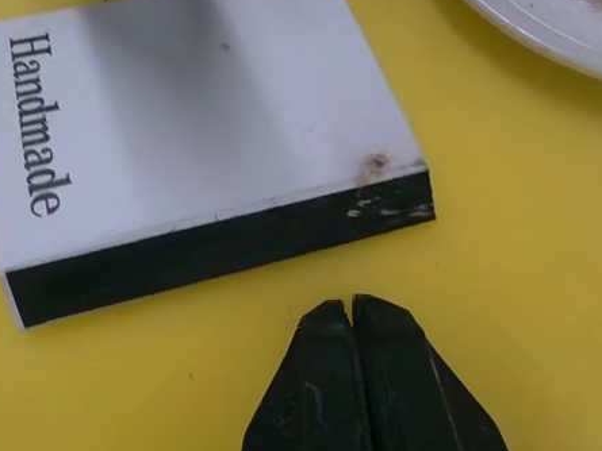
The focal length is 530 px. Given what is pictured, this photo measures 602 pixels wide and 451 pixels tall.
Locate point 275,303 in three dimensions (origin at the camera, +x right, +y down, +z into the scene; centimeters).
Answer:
(-0.5, 1.5, 10.3)

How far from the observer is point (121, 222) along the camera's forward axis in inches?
3.84

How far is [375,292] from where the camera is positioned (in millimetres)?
104

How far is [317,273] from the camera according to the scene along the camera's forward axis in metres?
0.11

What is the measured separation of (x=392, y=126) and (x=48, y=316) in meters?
0.08

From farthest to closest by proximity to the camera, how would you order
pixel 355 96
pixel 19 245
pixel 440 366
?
pixel 355 96
pixel 19 245
pixel 440 366

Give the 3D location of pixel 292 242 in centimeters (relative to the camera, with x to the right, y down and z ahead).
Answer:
(-0.2, 0.3, 10.5)

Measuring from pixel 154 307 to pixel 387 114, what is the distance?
0.06 metres

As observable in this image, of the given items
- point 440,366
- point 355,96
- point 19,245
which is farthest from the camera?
point 355,96

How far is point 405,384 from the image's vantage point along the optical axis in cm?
6.8

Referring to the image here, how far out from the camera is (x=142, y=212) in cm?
9.9

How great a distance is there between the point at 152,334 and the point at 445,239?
62mm

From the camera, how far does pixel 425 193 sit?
108mm

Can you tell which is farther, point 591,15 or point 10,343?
point 591,15

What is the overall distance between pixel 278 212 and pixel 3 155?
0.182 feet

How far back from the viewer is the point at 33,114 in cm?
10.9

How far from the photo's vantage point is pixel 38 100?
11.1 cm

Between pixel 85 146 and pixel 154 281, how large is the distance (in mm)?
31

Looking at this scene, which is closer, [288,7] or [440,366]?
[440,366]

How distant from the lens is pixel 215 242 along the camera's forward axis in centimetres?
10.1

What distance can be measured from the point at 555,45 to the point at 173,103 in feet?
0.29

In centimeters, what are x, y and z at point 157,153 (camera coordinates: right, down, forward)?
(-2.8, -1.4, 10.5)

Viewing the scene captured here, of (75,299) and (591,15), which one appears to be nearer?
(75,299)
